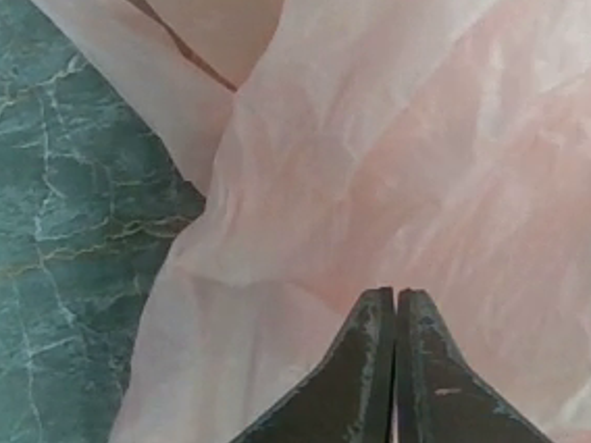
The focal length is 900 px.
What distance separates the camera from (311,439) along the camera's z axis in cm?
8.8

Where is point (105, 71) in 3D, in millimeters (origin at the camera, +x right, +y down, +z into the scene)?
(-40, -32, 198)

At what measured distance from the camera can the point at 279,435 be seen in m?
0.090

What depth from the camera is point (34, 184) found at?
0.197m

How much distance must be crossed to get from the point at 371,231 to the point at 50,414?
0.087 meters

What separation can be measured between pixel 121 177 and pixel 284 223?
5.7 centimetres

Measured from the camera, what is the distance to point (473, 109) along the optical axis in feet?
0.450

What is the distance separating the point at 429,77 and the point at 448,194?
0.076 ft

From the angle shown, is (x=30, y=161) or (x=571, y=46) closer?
(x=571, y=46)

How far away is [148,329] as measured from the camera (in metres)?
0.188

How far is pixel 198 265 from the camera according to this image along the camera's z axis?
0.564 feet

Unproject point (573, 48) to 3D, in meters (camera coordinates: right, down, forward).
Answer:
(0.043, -0.027, 0.134)

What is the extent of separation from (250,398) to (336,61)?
71 mm

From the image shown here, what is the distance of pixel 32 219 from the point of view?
0.198 metres

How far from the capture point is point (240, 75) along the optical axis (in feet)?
0.618

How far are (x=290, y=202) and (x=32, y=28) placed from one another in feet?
0.252

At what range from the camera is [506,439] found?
8.6 cm

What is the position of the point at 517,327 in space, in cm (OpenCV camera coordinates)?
(3.7, 1.8, 14.7)

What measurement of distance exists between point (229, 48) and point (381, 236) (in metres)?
0.058

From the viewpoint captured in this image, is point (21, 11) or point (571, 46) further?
point (21, 11)
